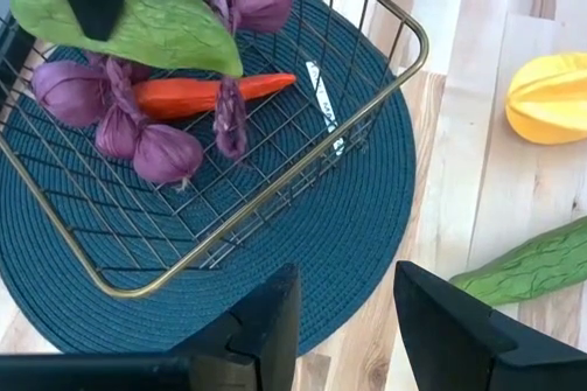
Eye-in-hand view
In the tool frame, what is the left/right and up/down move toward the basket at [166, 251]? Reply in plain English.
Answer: Aligning the claw with the basket at [166, 251] in the end effector's frame takes 0.132 m left and 0.082 m down.
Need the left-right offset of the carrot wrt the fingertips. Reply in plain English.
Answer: Approximately 0.126 m left.
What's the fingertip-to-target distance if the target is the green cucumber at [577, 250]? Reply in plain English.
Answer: Estimated at 0.238 m.
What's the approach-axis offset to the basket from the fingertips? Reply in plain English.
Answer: 0.188 m along the approach axis.
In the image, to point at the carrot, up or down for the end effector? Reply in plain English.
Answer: Up, in the image.
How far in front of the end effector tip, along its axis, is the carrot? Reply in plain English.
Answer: Something like 0.227 m.
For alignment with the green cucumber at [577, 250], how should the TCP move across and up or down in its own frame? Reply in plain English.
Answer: The gripper should go 0.178 m right and 0.060 m down.
